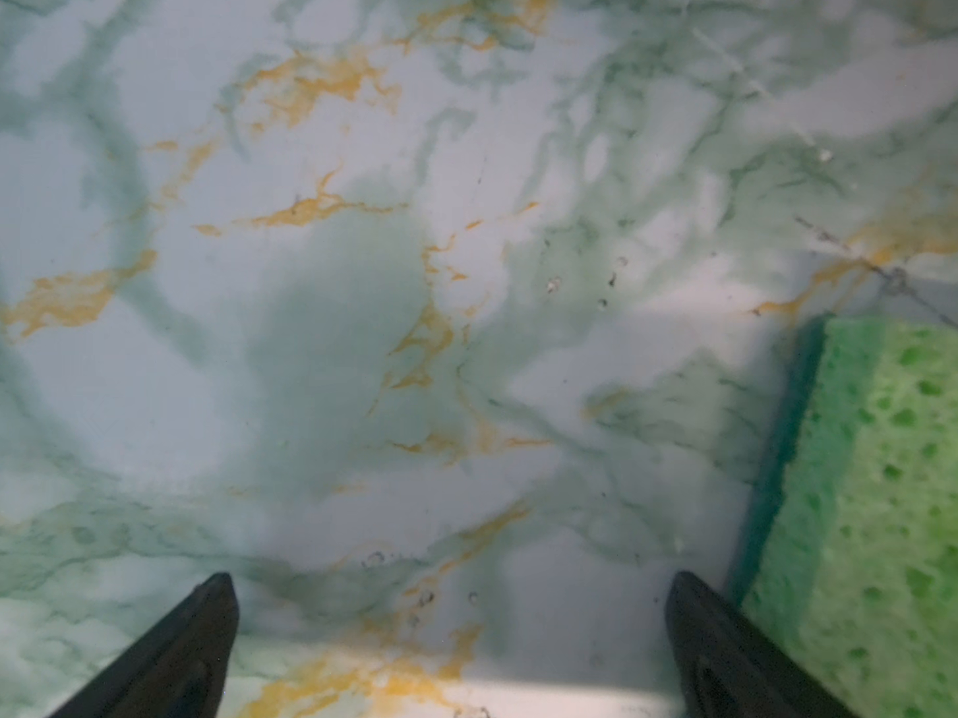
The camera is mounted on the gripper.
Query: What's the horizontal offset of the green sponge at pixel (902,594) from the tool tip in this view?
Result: Right: 7.6 cm.
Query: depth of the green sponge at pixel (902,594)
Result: 7.3 cm.
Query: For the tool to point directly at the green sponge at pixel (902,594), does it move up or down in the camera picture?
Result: Up.
